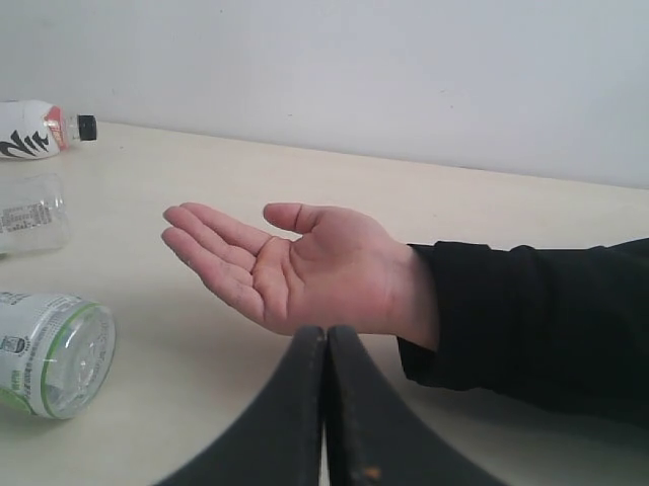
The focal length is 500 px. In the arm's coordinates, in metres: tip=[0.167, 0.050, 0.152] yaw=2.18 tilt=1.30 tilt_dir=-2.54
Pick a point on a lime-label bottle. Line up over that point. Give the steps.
Lime-label bottle: at (56, 353)
Going straight down, the gripper lands: below the image
Error right in the image ≈ -0.134 m
Error up in the image ≈ 0.100 m
Image right, in the arm's axes = (cos(yaw), sin(yaw)) = (cos(2.18), sin(2.18)) = (-0.572, 0.820)
Image up, in the arm's axes = (-sin(yaw), cos(yaw)) = (-0.820, -0.572)
Move = error right · image right + error up · image up = -0.134 · (-0.572, 0.820) + 0.100 · (-0.820, -0.572) = (-0.005, -0.167) m
New position = tip + move = (0.167, 0.050) + (-0.005, -0.167) = (0.162, -0.117) m
Length of the move = √((-0.005)² + (-0.167)²) = 0.167 m
Lined up already (within 0.02 m)? 0.167 ≥ 0.02, so no
